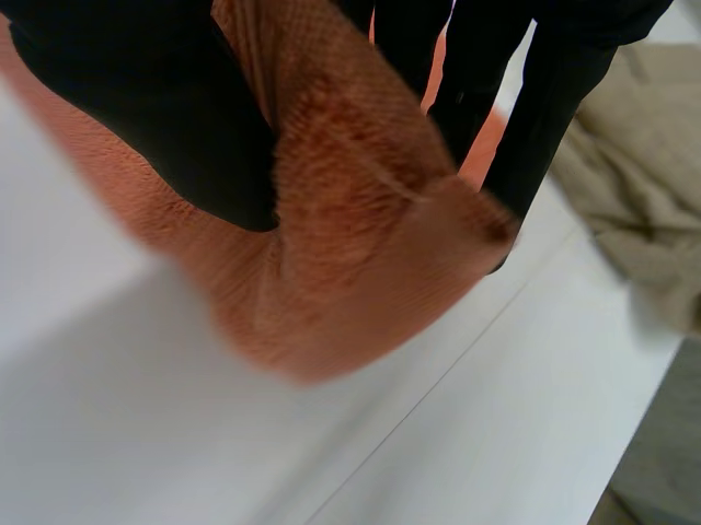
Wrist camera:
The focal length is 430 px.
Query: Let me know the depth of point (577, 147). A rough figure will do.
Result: 0.30 m.
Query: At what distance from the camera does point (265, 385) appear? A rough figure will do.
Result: 0.21 m.
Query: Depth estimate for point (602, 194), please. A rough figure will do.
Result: 0.30 m.
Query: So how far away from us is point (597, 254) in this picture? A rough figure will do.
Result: 0.30 m.
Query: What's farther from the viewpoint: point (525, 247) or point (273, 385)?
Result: Point (525, 247).
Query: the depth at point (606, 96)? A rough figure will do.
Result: 0.29 m.
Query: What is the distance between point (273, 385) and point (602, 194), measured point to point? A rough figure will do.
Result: 0.26 m.
